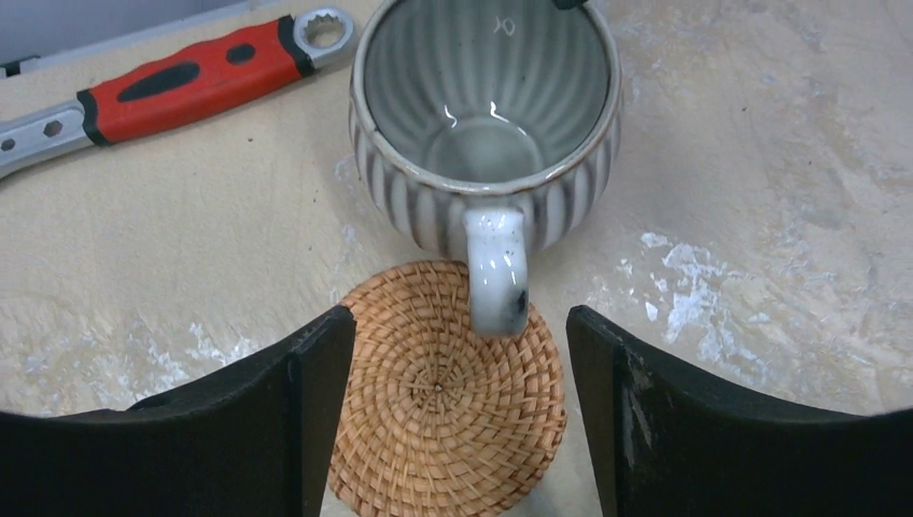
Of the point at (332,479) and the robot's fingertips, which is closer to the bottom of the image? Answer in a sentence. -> The point at (332,479) is nearer the bottom of the image than the robot's fingertips.
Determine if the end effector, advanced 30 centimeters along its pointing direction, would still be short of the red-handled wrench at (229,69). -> no
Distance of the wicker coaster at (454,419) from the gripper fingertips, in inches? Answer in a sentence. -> Right now, the wicker coaster at (454,419) is 2.3 inches from the gripper tips.
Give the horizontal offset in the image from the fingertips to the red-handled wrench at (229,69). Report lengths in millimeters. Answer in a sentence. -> To line the gripper up with the red-handled wrench at (229,69), it needs to move 110 millimeters to the left.
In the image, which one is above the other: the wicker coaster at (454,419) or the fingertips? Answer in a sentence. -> In the image, the fingertips are above the wicker coaster at (454,419).
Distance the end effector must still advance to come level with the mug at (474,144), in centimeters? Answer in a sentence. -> Counting only the direction the gripper points, the mug at (474,144) is ahead of the jaw tips by 8.1 centimeters.
